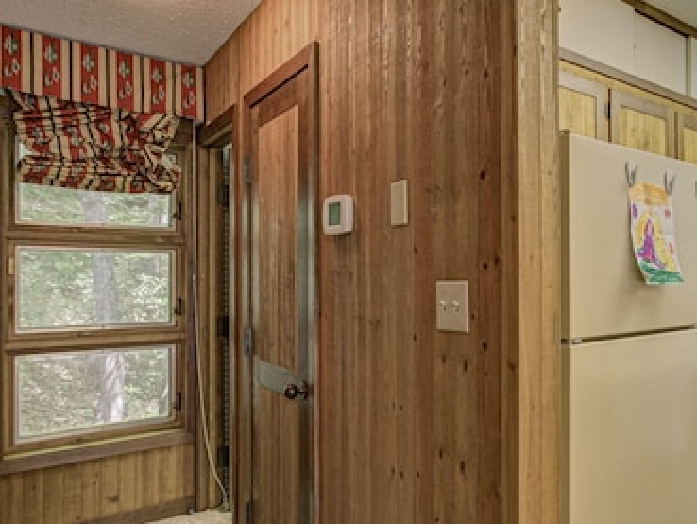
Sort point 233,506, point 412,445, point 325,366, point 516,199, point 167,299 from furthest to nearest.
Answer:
point 167,299
point 233,506
point 325,366
point 412,445
point 516,199

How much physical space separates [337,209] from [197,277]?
186 cm

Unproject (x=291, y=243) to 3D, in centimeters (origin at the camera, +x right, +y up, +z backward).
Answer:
(-22, 7, -234)

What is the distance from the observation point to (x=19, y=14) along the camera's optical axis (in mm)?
2867

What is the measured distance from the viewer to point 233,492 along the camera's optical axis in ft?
9.46

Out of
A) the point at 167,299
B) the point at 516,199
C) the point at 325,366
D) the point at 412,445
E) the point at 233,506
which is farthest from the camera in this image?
the point at 167,299

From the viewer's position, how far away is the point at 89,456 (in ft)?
10.5

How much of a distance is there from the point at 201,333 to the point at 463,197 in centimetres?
253

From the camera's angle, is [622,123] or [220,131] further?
[220,131]

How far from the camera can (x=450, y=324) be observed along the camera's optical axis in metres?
1.37

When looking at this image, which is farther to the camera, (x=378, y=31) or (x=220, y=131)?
(x=220, y=131)

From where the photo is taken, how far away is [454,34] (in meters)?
1.39

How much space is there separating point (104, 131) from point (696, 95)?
3.11 metres

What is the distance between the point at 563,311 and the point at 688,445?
2.56 feet

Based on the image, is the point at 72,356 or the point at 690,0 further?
the point at 72,356

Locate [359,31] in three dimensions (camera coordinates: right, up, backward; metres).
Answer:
(0.05, 0.74, -1.83)

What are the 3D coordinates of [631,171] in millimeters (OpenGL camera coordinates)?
(805, 257, -1480)

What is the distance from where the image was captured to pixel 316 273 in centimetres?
210

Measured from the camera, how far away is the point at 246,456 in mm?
2783

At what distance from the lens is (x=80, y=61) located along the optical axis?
3.19m

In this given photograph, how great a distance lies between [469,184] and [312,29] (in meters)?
1.16

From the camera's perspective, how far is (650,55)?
2391 mm

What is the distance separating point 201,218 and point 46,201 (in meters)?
0.77
